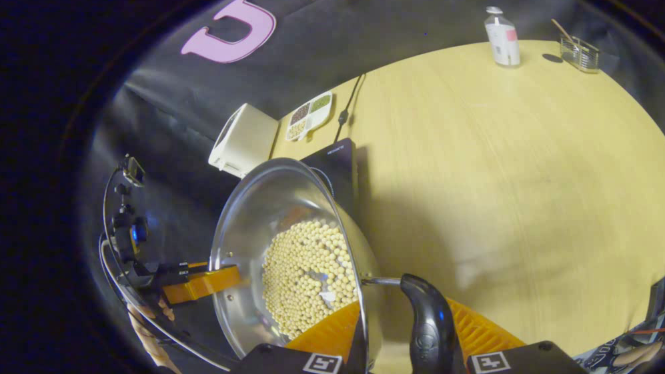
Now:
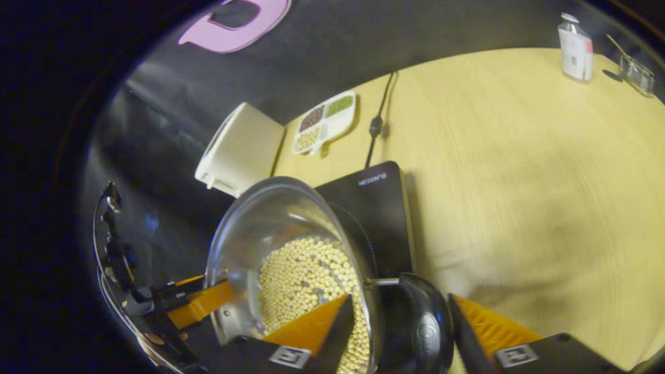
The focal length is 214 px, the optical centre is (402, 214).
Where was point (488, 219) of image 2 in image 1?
[412, 170]
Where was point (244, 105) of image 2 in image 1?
[246, 105]
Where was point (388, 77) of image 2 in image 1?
[357, 79]
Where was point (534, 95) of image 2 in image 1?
[463, 83]
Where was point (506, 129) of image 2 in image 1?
[433, 111]
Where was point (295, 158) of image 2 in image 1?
[287, 144]
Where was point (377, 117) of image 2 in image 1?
[345, 110]
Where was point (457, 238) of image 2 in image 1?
[391, 184]
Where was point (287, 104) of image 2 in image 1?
[280, 103]
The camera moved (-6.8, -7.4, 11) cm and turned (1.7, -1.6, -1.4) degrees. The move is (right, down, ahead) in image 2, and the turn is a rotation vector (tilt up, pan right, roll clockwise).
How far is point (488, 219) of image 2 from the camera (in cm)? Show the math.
Match in image 1: (412, 170)
Lens distortion: too large to triangulate
Depth ≈ 22.1 cm
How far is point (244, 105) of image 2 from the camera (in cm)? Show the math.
Match in image 1: (246, 105)
Lens distortion: too large to triangulate
Depth ≈ 34.2 cm
